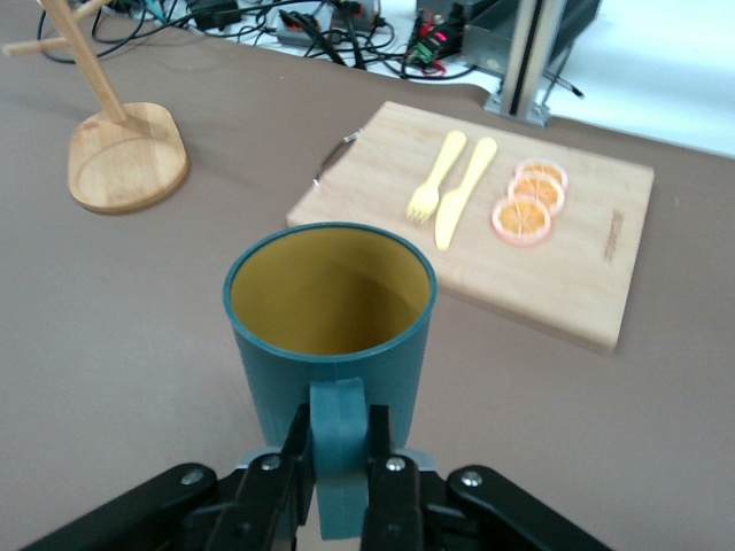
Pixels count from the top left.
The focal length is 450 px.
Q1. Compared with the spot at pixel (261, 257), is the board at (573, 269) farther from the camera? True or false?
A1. True.

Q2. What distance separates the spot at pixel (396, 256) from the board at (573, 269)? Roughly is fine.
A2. roughly 28cm

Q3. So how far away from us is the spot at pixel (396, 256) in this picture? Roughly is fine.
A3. Its depth is about 19cm.

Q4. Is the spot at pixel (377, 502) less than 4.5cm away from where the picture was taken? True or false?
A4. False.

